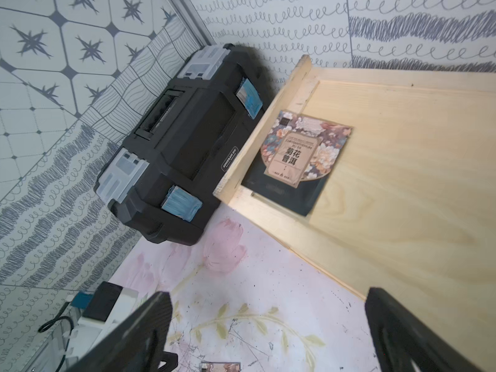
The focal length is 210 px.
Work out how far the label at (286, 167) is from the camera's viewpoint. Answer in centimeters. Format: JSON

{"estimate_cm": 19.5}

